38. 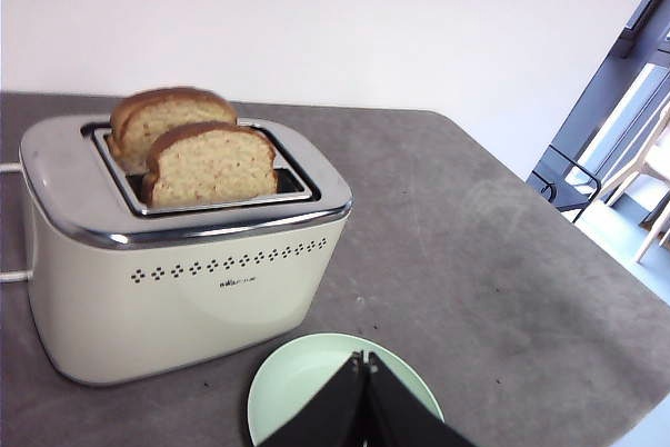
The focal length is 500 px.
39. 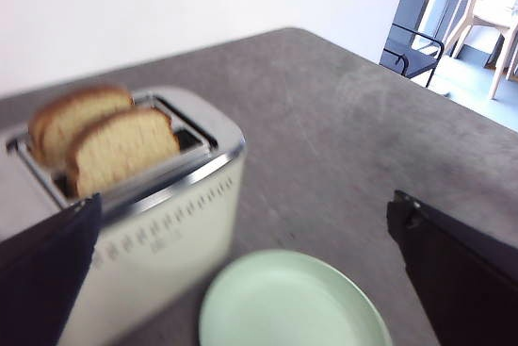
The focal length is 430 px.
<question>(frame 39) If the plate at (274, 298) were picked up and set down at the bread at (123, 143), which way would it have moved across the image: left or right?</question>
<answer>left</answer>
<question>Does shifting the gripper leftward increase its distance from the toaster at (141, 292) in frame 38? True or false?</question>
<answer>false</answer>
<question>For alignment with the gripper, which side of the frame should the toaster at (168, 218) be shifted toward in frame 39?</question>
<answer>right</answer>
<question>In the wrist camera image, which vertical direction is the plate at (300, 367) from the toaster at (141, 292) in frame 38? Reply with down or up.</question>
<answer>down</answer>
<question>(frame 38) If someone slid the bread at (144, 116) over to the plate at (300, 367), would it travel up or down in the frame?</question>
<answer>down</answer>
